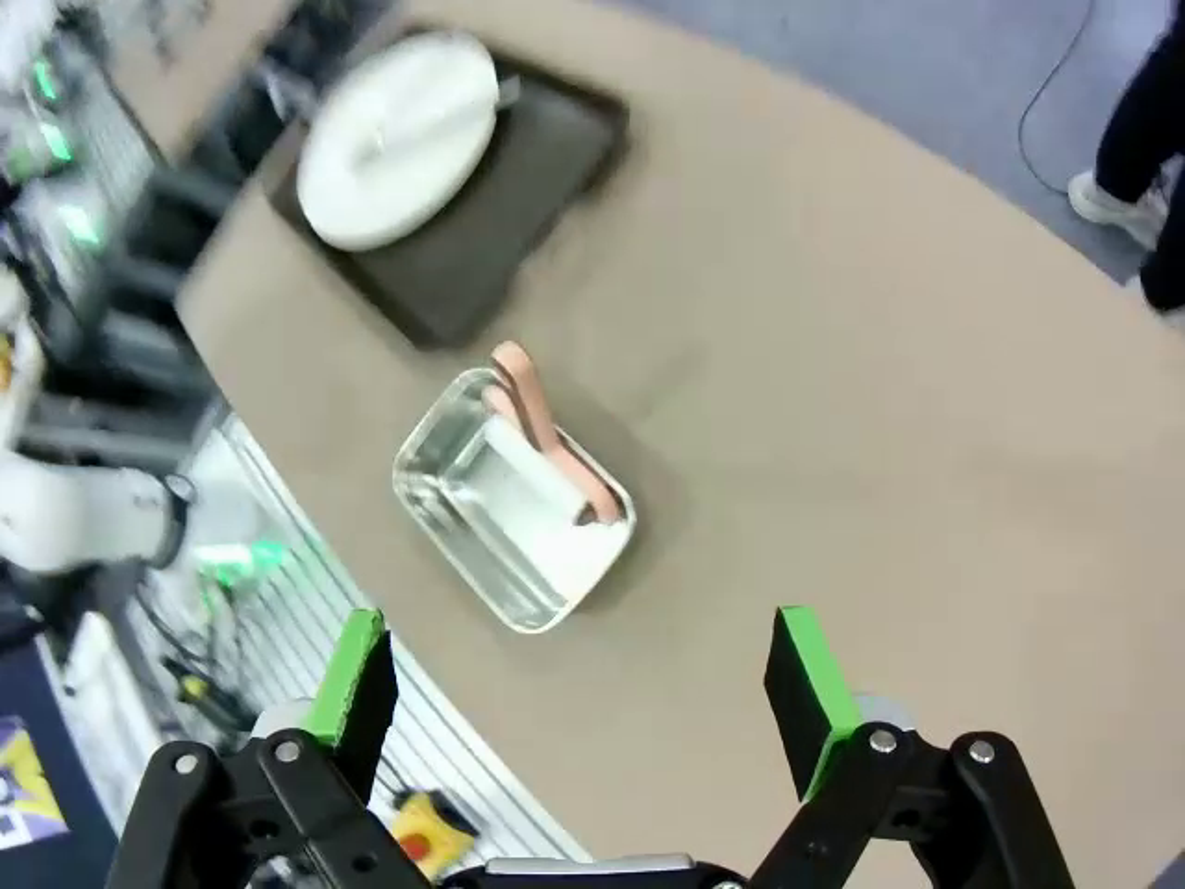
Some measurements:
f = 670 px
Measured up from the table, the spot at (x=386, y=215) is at 17mm.
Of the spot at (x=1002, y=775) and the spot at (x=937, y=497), the spot at (x=1002, y=775) is higher.
